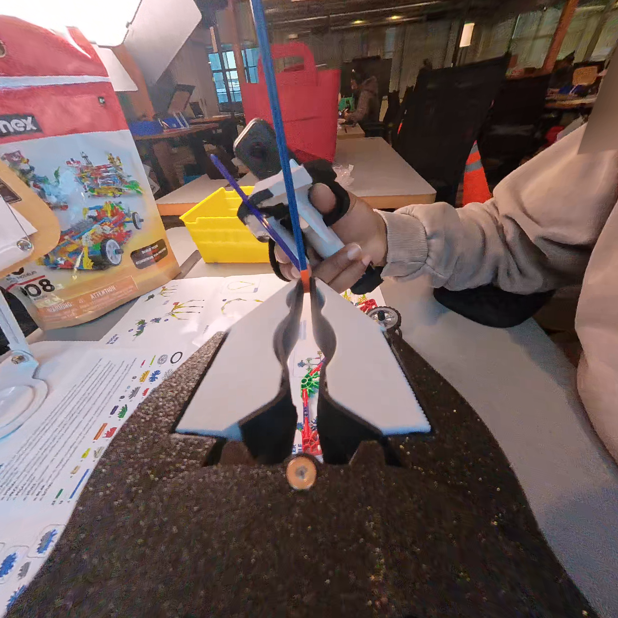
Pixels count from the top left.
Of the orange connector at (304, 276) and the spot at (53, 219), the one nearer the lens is the orange connector at (304, 276).
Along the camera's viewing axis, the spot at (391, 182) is 72.8 cm out.
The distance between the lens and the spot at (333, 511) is 4.7 cm.
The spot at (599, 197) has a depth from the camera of 26.1 cm.
